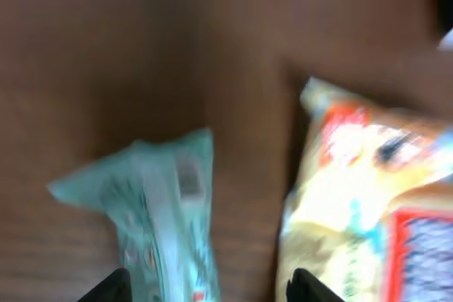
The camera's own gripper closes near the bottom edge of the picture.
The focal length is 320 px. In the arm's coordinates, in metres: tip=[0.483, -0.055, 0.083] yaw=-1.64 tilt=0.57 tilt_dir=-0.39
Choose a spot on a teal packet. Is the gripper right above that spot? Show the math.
Teal packet: pixel (171, 234)
Where the gripper would land: (184, 259)
Gap right in the image ~ -0.006 m
Gap up in the image ~ 0.012 m
Image right, in the arm's axes = (cos(yaw), sin(yaw)) = (cos(-1.64), sin(-1.64)) = (-0.069, -0.998)
Image up, in the arm's axes = (-sin(yaw), cos(yaw)) = (0.998, -0.069)
Move = gap right * image right + gap up * image up = -0.006 * (-0.069, -0.998) + 0.012 * (0.998, -0.069) = (0.012, 0.005) m
Target = tip + move = (0.483, -0.055) + (0.012, 0.005) = (0.495, -0.050) m
Distance to move = sqrt(0.012**2 + 0.005**2) = 0.013 m
Lined up (within 0.02 m)? 0.013 < 0.02, so yes
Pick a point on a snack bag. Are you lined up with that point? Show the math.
Snack bag: pixel (391, 224)
Where the gripper would land: (184, 259)
Gap right in the image ~ 0.104 m
Gap up in the image ~ 0.016 m
Image right, in the arm's axes = (cos(yaw), sin(yaw)) = (cos(-1.64), sin(-1.64)) = (-0.069, -0.998)
Image up, in the arm's axes = (-sin(yaw), cos(yaw)) = (0.998, -0.069)
Move = gap right * image right + gap up * image up = 0.104 * (-0.069, -0.998) + 0.016 * (0.998, -0.069) = (0.009, -0.105) m
Target = tip + move = (0.483, -0.055) + (0.009, -0.105) = (0.492, -0.160) m
Distance to move = sqrt(0.009**2 + (-0.105)**2) = 0.105 m
Lined up (within 0.02 m)? 0.105 >= 0.02, so no
